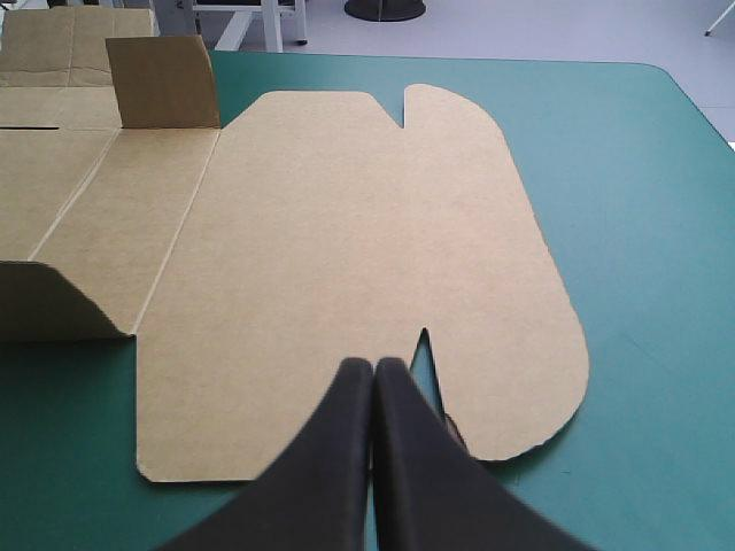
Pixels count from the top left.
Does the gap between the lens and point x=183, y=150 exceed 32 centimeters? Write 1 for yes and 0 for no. 1
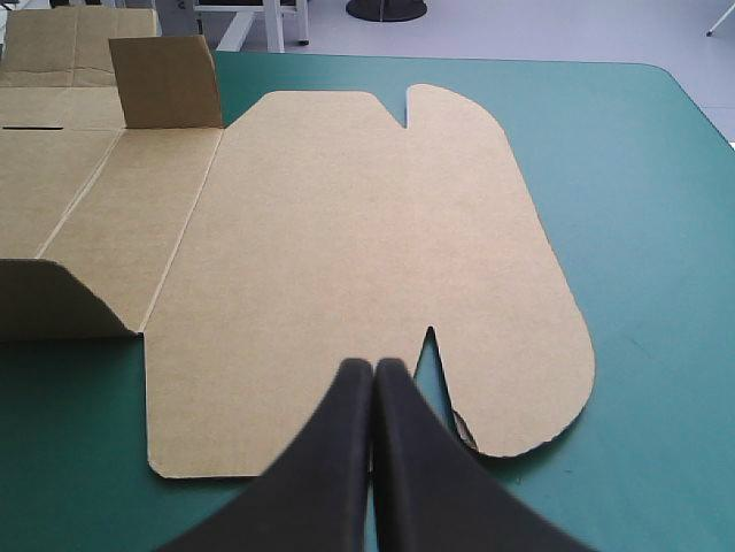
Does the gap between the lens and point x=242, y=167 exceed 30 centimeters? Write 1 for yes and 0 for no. 1
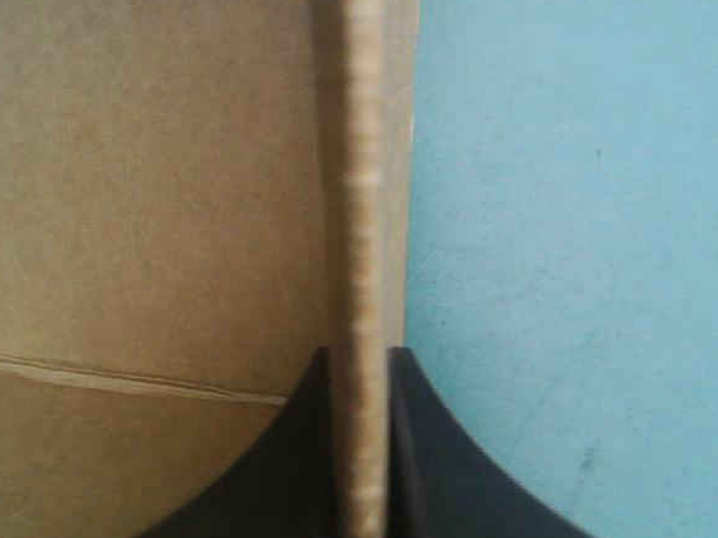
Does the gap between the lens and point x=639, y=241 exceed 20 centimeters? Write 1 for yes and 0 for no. 1
